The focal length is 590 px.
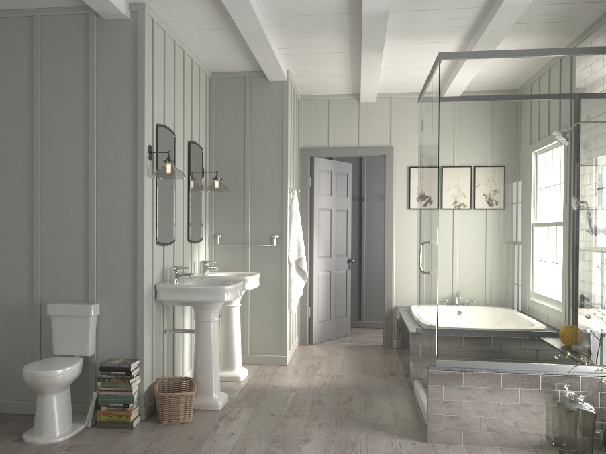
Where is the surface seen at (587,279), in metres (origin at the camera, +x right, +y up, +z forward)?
(1.66, -0.31, 3.56)

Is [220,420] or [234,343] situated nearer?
[220,420]

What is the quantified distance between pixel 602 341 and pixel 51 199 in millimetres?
3595

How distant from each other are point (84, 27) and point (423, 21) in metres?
2.36

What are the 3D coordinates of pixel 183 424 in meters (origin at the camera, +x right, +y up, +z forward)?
(-0.79, -1.30, 3.85)

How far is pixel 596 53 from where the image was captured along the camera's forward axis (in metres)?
3.55

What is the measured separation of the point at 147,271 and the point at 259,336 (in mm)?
1897

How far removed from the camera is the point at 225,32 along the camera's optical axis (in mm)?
4501

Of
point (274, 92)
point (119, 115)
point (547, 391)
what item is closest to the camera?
point (547, 391)

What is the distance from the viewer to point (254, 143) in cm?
563

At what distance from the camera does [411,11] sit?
13.5ft

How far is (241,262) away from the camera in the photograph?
18.5ft

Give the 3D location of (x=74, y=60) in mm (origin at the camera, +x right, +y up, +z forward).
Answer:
(-1546, 1126, 3957)

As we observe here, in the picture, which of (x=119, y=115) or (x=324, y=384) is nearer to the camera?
(x=119, y=115)

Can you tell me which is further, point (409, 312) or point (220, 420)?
point (409, 312)

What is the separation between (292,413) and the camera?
4130 millimetres

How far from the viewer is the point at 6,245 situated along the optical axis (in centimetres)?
399

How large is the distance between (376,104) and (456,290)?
11.1ft

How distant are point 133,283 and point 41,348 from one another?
798 millimetres

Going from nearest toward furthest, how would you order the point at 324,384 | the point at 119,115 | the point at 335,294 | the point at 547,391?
the point at 547,391
the point at 119,115
the point at 324,384
the point at 335,294

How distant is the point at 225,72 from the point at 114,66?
72.1 inches

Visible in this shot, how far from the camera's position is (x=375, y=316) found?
7.83 m

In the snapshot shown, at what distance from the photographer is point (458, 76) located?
3638 mm
